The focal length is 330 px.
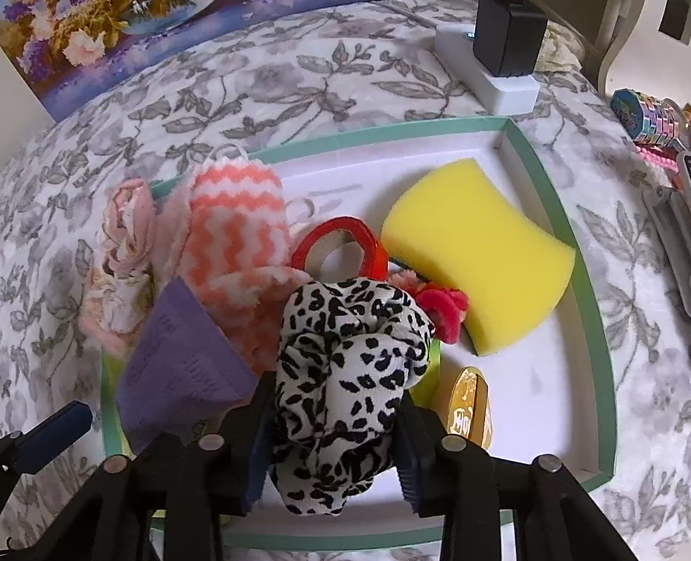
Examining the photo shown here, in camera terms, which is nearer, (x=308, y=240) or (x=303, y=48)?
(x=308, y=240)

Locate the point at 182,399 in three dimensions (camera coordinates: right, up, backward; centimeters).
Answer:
(-6.7, -4.9, -11.7)

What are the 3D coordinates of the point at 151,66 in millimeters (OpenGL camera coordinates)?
(-280, 323, -350)

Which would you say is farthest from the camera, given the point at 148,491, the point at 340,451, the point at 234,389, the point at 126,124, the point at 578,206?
the point at 126,124

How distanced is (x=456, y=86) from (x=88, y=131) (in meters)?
0.46

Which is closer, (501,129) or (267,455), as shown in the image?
(267,455)

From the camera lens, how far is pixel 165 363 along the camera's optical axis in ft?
0.40

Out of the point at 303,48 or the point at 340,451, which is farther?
the point at 303,48

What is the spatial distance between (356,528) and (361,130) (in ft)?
0.76

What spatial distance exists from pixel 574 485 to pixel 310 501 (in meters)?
0.08

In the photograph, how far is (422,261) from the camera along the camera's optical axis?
0.16 meters

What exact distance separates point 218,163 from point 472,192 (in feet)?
0.46

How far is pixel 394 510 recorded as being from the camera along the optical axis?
0.464 ft

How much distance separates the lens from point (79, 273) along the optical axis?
0.23 metres

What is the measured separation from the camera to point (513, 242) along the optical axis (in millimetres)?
150

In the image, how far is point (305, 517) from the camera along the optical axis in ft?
0.48

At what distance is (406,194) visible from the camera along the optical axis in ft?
0.55

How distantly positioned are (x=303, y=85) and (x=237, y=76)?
0.09m

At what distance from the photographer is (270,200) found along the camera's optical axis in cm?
18.6

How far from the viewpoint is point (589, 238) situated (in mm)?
179

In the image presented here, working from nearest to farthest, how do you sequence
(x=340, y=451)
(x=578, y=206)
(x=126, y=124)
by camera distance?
1. (x=340, y=451)
2. (x=578, y=206)
3. (x=126, y=124)

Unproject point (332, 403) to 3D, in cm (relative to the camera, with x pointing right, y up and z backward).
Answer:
(-0.3, -3.3, -8.5)

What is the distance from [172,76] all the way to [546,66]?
42.5 centimetres
